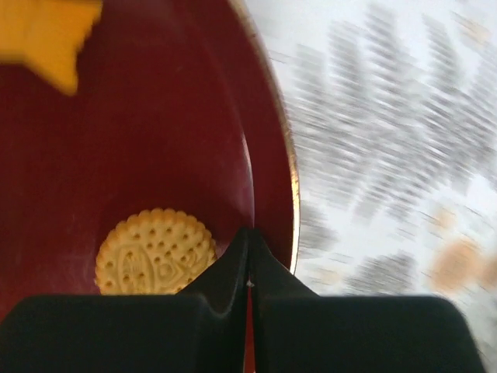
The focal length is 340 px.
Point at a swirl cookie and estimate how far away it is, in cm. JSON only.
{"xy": [158, 248], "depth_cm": 12.6}
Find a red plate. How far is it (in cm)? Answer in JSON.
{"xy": [50, 163], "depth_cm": 11.7}
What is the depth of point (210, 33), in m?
0.117
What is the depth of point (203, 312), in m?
0.037
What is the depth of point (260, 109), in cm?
12.7
